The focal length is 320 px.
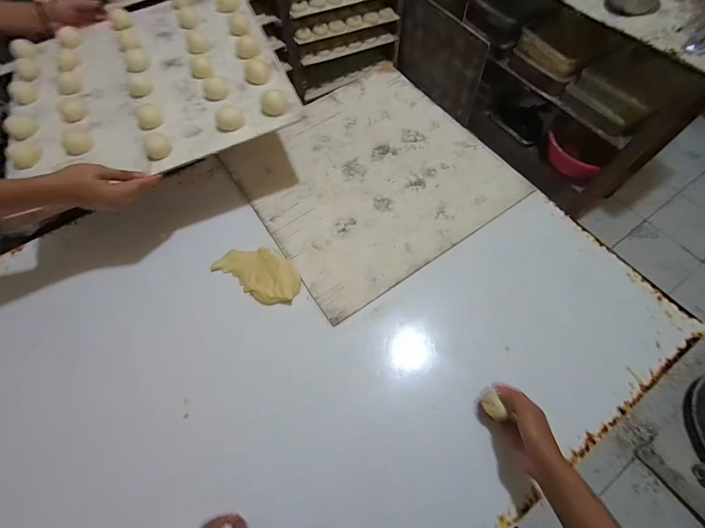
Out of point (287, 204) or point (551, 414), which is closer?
point (551, 414)

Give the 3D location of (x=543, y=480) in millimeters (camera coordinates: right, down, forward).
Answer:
(256, 290, 425)

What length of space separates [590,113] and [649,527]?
1.498 m

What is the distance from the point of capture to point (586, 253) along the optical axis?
68.2cm

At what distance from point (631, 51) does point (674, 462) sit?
144.0 cm

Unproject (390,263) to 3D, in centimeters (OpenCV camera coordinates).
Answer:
(8.1, -0.1, 67.9)

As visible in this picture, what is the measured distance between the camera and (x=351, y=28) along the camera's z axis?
1.491m

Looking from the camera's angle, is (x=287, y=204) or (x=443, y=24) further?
(x=443, y=24)

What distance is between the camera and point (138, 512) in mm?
815

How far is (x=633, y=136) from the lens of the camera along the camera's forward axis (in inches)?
46.17

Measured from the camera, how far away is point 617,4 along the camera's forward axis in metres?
1.033

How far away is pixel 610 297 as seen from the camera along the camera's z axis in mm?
648

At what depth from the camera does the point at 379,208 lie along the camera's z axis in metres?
0.736

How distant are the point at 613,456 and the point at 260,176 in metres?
1.568

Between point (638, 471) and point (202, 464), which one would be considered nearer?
point (202, 464)

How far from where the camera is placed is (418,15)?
1.496 metres

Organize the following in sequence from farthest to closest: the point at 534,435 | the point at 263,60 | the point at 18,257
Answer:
the point at 18,257, the point at 263,60, the point at 534,435

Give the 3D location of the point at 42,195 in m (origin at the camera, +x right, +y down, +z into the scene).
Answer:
(-0.481, -0.107, 0.492)

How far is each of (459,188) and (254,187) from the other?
49.6 centimetres

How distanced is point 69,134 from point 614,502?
1913 millimetres

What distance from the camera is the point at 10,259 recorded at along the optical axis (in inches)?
28.65

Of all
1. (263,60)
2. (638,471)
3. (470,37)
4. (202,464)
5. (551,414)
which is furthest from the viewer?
(470,37)

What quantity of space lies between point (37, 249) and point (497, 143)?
1857 mm
